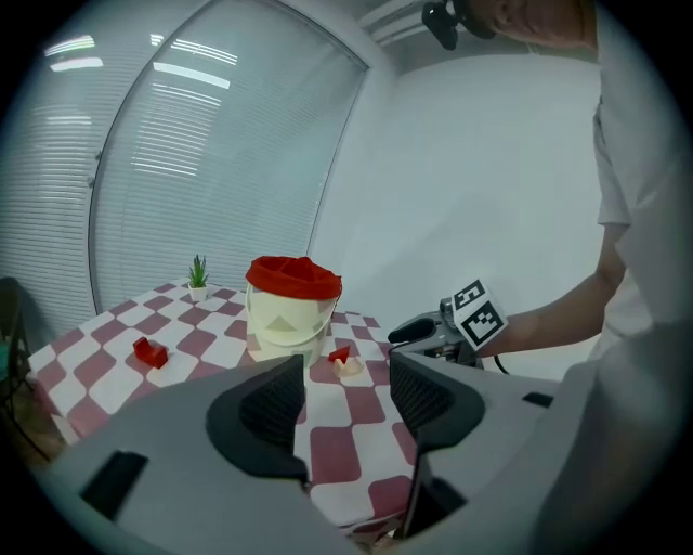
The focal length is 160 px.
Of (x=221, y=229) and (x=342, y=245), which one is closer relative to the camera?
(x=221, y=229)

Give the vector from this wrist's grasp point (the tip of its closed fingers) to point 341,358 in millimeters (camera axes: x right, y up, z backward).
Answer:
(-21, -135, -244)

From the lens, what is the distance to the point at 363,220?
102.1 centimetres

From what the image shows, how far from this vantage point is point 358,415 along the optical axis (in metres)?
0.230

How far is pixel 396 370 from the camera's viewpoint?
0.090 meters

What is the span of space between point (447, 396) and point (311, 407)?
266 mm

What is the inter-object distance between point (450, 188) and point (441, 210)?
0.123m

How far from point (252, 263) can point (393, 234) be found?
2.481 feet

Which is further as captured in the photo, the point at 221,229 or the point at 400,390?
the point at 221,229

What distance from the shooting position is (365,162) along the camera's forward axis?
942 mm

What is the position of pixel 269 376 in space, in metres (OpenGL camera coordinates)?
(-0.035, -0.045, -0.062)

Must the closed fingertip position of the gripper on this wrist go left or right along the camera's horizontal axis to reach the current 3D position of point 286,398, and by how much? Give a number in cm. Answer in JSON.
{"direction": "left", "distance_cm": 4.0}

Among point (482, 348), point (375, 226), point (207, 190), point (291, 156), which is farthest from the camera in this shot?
point (375, 226)

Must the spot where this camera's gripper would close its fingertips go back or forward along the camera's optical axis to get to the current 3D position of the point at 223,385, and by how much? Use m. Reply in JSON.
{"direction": "back", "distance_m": 0.062}

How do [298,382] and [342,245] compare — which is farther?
[342,245]

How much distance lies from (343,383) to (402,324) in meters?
0.172

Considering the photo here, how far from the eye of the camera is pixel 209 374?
0.678 ft

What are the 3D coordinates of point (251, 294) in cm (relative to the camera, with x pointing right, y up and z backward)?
(-17.3, -3.2, -27.0)

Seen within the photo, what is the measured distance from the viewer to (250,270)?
0.268m

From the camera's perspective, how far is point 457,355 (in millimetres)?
225

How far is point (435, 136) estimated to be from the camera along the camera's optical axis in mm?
672

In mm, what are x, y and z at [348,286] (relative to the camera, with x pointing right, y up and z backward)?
(4, -66, -1085)

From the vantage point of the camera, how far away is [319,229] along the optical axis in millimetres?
917

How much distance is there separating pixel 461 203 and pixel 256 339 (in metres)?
0.878

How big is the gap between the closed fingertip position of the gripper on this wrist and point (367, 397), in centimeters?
24.8

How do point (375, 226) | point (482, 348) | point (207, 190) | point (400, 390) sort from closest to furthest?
point (400, 390) → point (482, 348) → point (207, 190) → point (375, 226)

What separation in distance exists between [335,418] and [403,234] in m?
0.816
